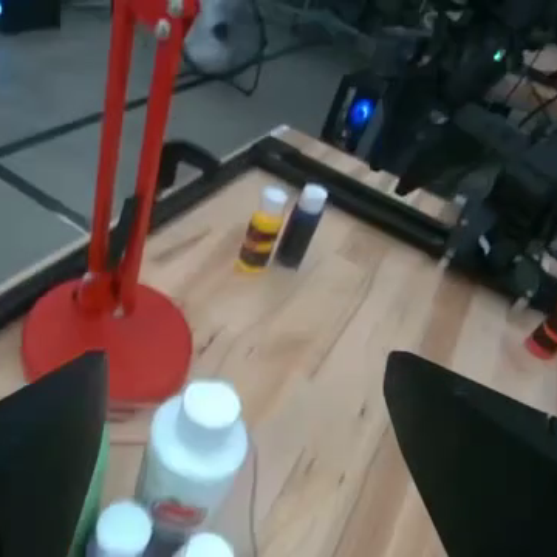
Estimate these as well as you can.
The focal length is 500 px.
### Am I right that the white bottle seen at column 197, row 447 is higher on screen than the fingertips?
no

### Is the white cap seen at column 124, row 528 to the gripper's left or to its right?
left

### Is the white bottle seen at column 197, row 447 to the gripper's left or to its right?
left

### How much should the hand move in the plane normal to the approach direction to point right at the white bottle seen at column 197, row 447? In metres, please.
left: 0.017 m and down: 0.097 m

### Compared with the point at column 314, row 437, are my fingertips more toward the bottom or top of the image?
top

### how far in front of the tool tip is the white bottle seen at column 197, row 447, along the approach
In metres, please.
0.097 m

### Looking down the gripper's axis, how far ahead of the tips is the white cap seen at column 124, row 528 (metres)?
0.090 m

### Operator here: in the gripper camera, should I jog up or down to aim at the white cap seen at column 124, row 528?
down

